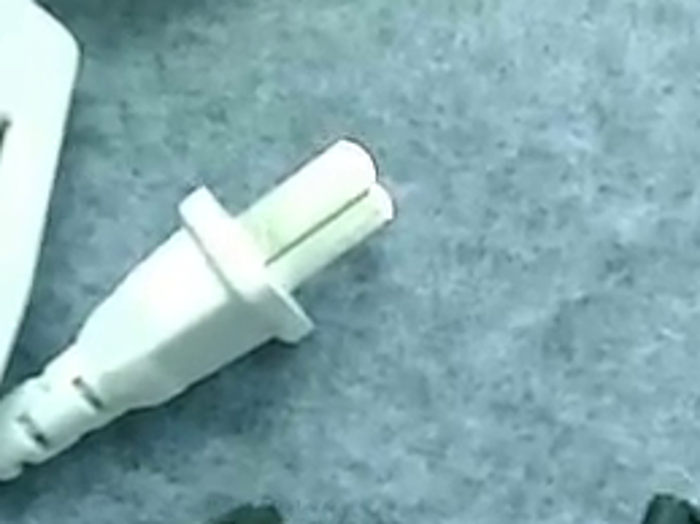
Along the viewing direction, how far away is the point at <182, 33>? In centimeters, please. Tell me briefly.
Depth: 14.7 centimetres.
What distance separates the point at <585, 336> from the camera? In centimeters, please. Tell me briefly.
Depth: 14.5 centimetres.
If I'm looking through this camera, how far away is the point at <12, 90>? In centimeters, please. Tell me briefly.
About 12.8 centimetres.
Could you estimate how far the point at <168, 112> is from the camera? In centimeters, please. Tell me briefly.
It's 14.6 centimetres away.
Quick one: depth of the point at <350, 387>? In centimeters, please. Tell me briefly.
Looks like 14.2 centimetres.
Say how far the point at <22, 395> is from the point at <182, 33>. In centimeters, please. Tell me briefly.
About 4.8 centimetres apart.
